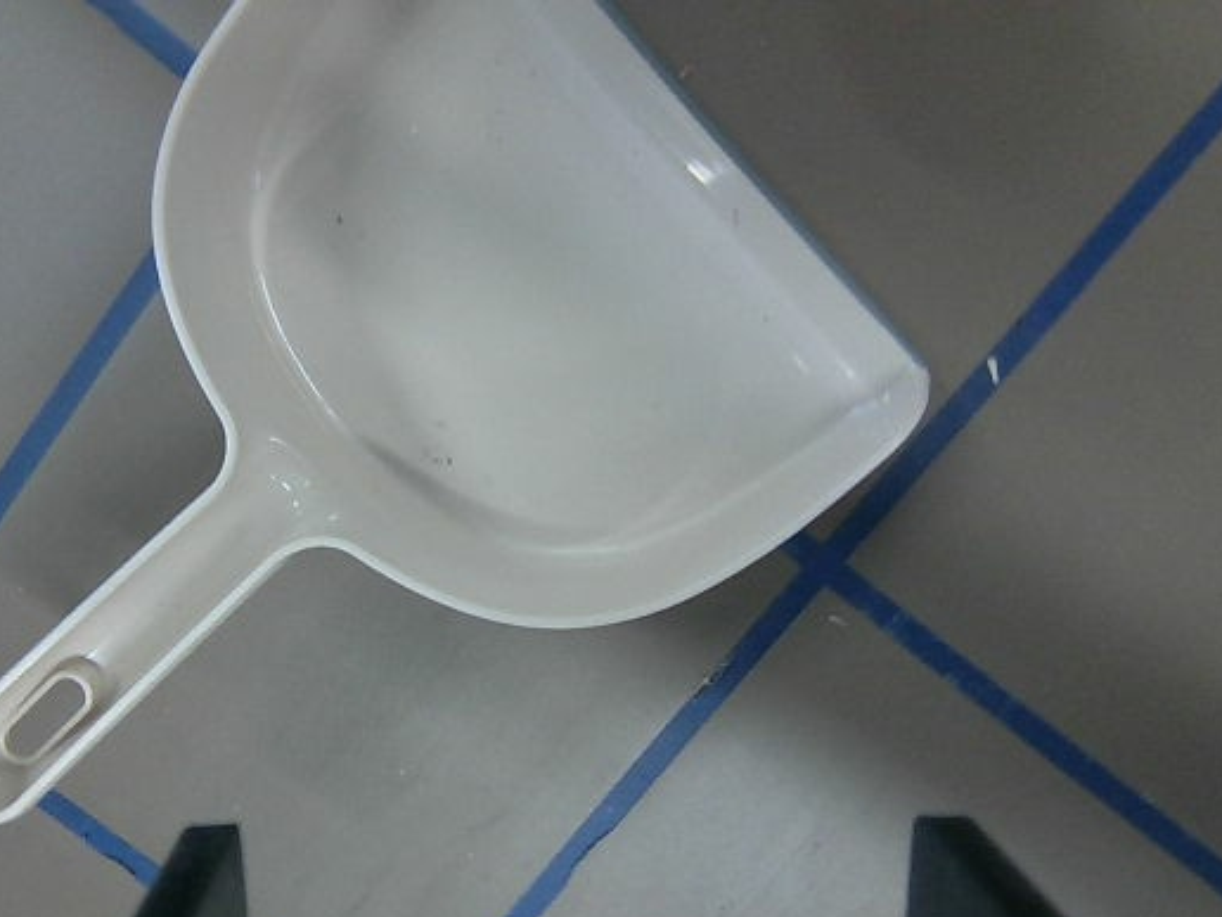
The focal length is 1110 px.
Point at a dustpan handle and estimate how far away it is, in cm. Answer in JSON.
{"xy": [67, 693], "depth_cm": 31.6}
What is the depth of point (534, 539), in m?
0.372
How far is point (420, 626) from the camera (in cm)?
38.5
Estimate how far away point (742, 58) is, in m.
0.344
